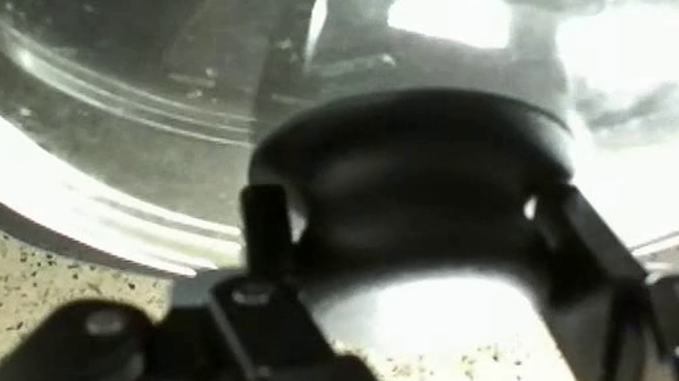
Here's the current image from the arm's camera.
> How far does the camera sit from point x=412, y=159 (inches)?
6.3 in.
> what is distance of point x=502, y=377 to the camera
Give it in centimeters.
42.6 cm.
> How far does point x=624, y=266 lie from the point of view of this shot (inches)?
5.6 in.
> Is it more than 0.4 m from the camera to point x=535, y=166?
No.
